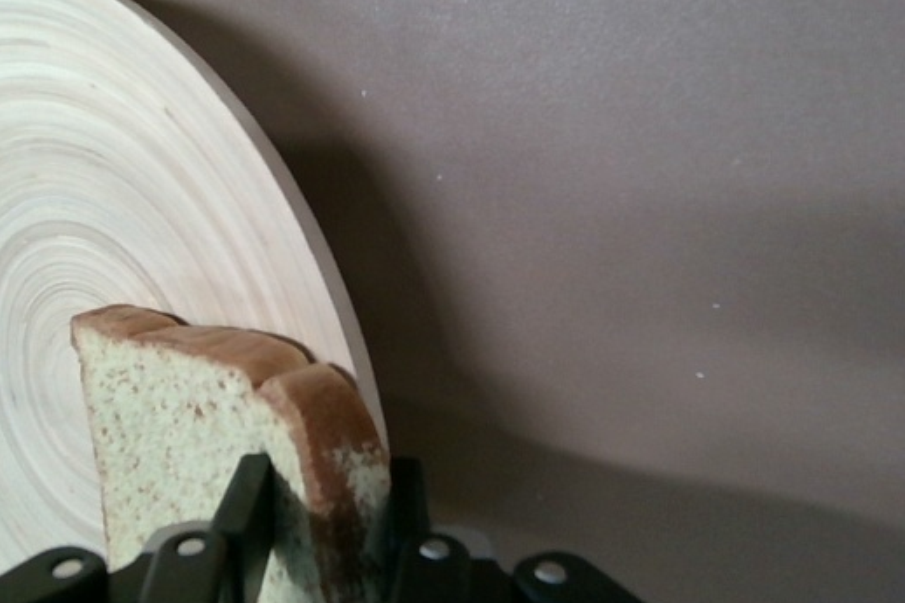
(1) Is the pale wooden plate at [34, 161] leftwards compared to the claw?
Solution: yes
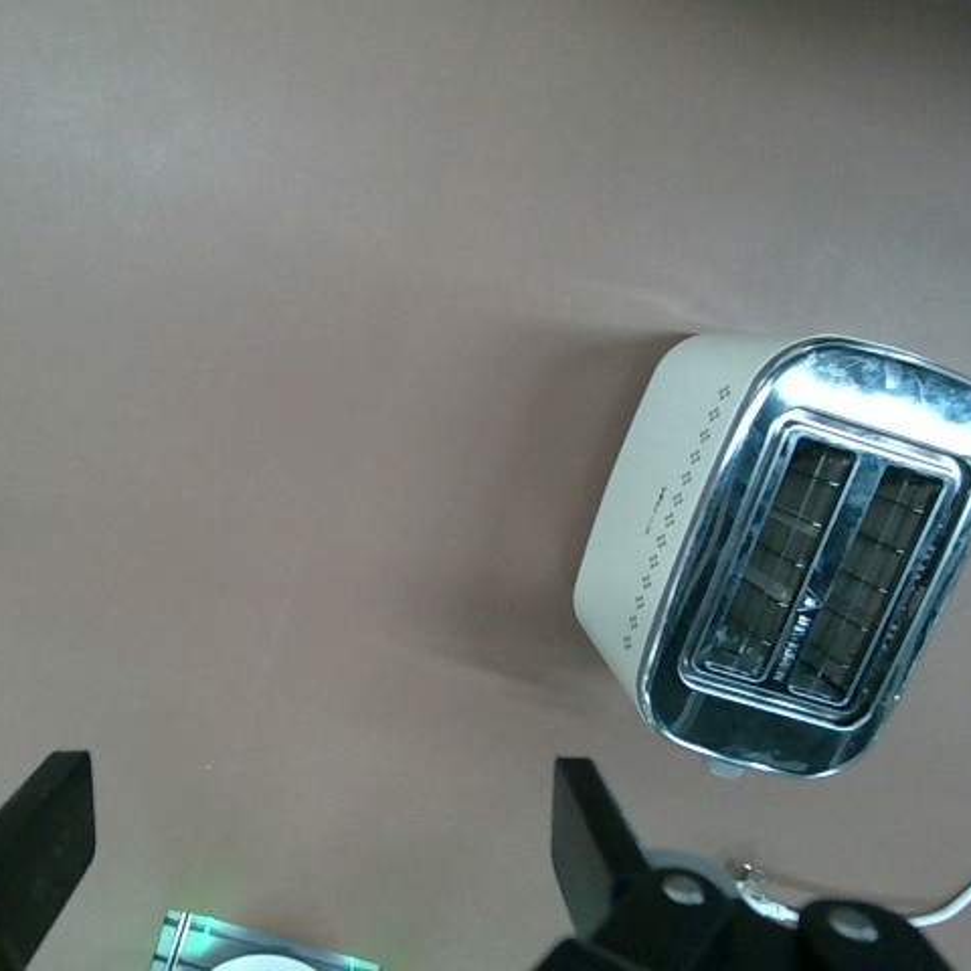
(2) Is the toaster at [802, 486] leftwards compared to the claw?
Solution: no
